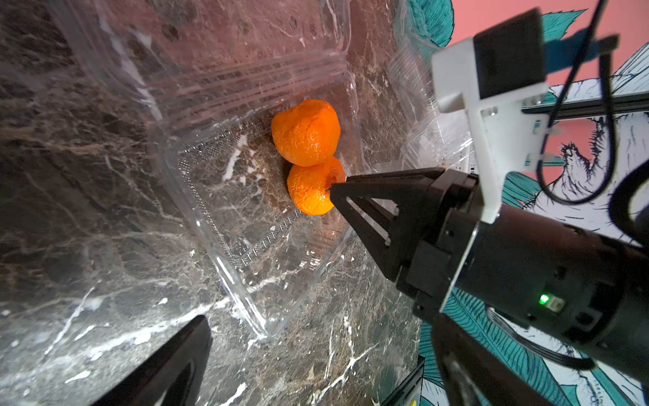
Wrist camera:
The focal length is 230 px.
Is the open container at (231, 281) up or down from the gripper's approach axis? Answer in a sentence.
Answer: For pointing at the open container at (231, 281), the required vertical shift in gripper coordinates is down.
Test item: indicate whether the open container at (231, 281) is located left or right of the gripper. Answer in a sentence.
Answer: The lateral correction needed for the open container at (231, 281) is to the left.
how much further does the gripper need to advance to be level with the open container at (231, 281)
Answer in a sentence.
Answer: The along-axis distance from the fingertips to the open container at (231, 281) works out to 7.2 cm.
